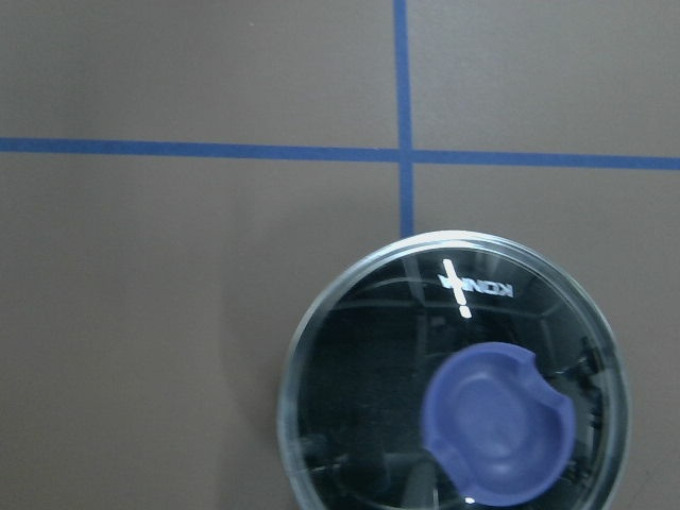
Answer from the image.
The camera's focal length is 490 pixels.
the spot at pixel (273, 320) camera range (centimeters) ... 33.1
camera-nearest of the spot at pixel (22, 189) and the spot at pixel (526, 30) ... spot at pixel (22, 189)
the spot at pixel (592, 52) distance from the spot at pixel (148, 213) (centimeters) ... 35.3
proximity winner the spot at pixel (374, 22) vs the spot at pixel (184, 397) ... spot at pixel (184, 397)
depth reading for the spot at pixel (148, 213) (centimeters) ... 33.4
straight-line distance the spot at pixel (22, 189) to the spot at pixel (526, 30) (centimeters) ... 38.1
camera range to the spot at pixel (592, 52) (centimeters) ... 38.1
